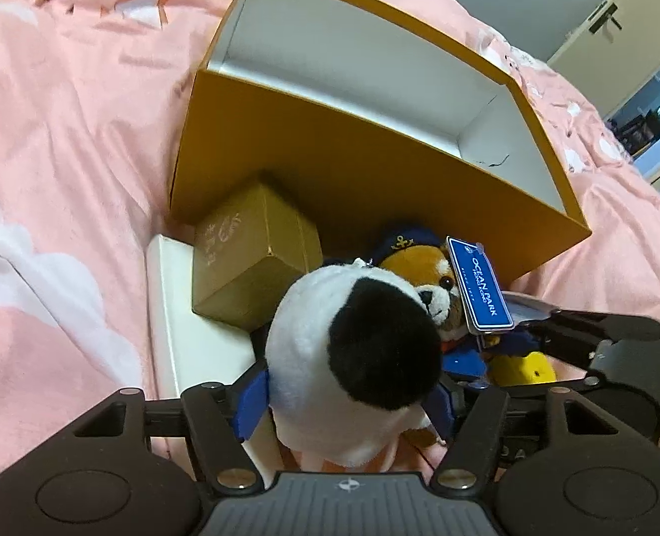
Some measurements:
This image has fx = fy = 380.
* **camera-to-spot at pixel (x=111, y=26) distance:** 26.4 centimeters
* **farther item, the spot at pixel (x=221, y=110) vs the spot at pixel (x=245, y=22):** the spot at pixel (x=245, y=22)
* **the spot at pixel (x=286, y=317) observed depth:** 12.9 centimeters
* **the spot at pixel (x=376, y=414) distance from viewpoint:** 11.4 centimeters
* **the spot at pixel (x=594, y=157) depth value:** 65.3 centimeters
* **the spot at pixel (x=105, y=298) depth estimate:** 15.3 centimeters
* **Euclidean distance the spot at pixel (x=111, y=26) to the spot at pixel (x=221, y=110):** 26.4 centimeters
